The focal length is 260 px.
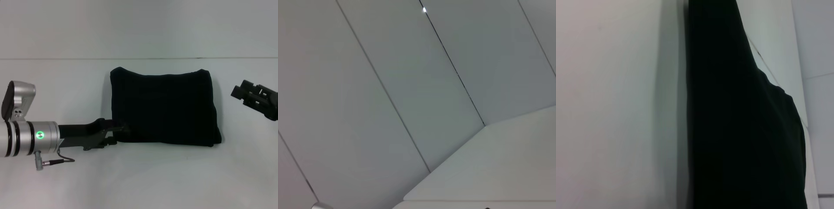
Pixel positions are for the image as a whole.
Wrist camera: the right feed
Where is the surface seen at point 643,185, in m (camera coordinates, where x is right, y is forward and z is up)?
(-0.031, 0.168, -0.050)

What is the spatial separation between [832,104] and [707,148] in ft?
2.42

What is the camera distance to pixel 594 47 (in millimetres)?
156

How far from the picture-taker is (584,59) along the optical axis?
0.15 metres

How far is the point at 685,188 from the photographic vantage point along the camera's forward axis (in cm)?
20.7

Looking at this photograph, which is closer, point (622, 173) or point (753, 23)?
point (622, 173)

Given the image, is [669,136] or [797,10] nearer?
[669,136]

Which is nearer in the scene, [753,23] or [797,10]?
[753,23]

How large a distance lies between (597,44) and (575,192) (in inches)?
3.28

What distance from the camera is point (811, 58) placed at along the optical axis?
2.986 feet

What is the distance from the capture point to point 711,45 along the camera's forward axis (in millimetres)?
248

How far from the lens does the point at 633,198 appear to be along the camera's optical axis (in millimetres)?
160

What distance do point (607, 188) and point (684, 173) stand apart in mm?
77

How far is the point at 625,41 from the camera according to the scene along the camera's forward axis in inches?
7.08

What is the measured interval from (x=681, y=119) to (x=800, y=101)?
662 mm

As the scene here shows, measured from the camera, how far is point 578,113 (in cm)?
13.8

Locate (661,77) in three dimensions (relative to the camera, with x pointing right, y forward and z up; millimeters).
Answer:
(-24, 207, 22)
